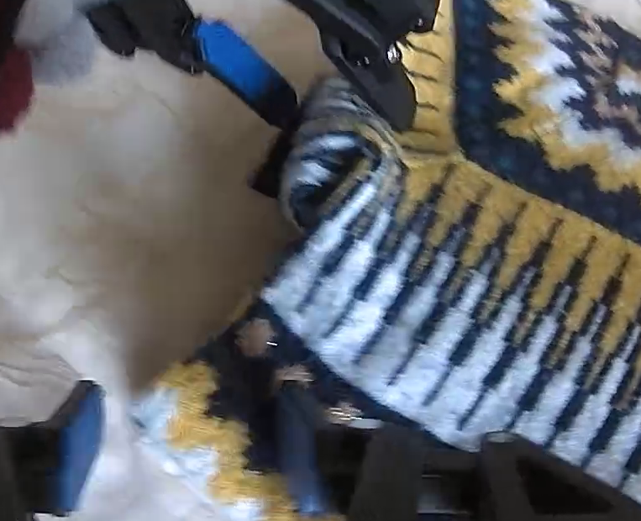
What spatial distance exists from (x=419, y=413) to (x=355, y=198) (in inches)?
2.76

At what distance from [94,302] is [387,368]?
10.1cm

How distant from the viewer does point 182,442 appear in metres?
0.175

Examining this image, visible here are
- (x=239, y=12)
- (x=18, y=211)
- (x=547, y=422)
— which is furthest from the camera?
(x=239, y=12)

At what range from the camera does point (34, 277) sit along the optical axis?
0.207 metres

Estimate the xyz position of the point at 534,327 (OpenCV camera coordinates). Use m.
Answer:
(0.071, 0.022, 0.197)

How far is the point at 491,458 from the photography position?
87mm

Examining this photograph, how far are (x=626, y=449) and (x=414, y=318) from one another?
85 millimetres

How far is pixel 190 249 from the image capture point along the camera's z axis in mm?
215

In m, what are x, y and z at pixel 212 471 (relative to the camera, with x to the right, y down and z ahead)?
(-0.030, 0.061, 0.172)

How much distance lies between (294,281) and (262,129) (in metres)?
0.072

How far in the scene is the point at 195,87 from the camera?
9.87 inches

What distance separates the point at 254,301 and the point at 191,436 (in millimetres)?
48

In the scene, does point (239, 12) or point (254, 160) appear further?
point (239, 12)

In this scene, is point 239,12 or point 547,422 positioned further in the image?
point 239,12

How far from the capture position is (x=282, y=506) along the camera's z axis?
169mm

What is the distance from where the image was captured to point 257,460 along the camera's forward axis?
17.5cm

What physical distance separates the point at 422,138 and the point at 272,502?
0.128m

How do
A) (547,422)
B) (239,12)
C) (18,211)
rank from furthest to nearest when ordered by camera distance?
(239,12), (18,211), (547,422)

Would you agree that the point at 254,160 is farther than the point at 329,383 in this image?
Yes

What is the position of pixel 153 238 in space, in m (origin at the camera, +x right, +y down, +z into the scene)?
(-0.059, -0.008, 0.216)

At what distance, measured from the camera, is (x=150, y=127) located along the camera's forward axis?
0.239 metres

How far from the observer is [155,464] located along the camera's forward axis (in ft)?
0.571
